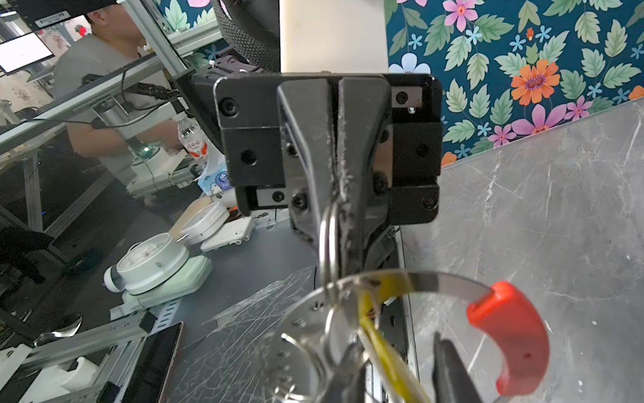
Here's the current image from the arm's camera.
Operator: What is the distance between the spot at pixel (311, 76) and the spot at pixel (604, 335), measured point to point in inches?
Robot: 16.8
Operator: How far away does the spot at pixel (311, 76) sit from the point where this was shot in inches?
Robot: 5.6
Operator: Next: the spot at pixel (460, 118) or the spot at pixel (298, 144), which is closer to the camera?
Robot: spot at pixel (298, 144)
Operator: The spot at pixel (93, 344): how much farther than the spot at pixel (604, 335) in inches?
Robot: 17.2
